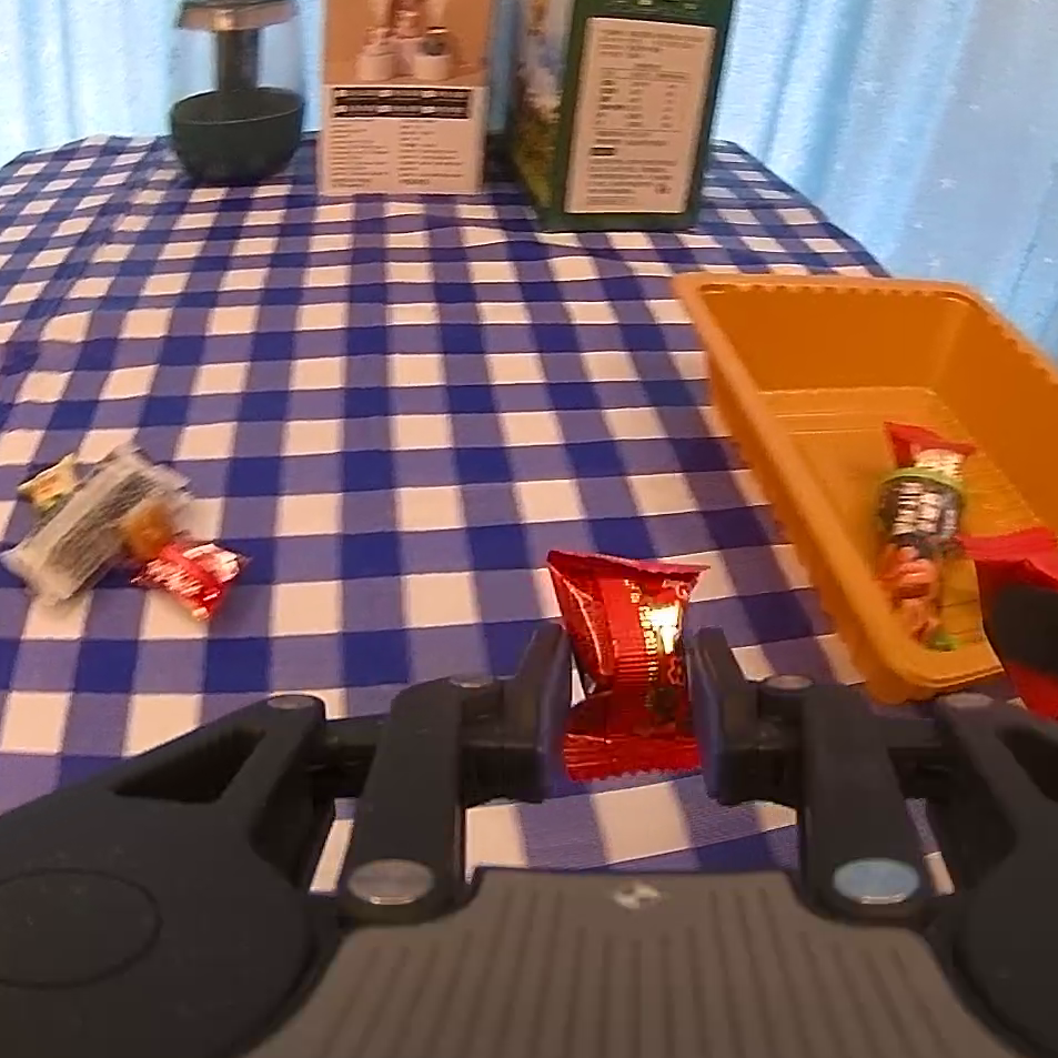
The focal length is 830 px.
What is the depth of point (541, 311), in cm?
51.7
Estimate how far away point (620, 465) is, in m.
0.42
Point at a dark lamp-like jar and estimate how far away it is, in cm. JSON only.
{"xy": [238, 88], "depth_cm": 60.6}
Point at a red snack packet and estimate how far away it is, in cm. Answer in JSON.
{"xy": [632, 632], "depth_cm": 15.0}
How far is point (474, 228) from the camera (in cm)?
59.4
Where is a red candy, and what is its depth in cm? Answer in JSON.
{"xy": [193, 576], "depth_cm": 29.8}
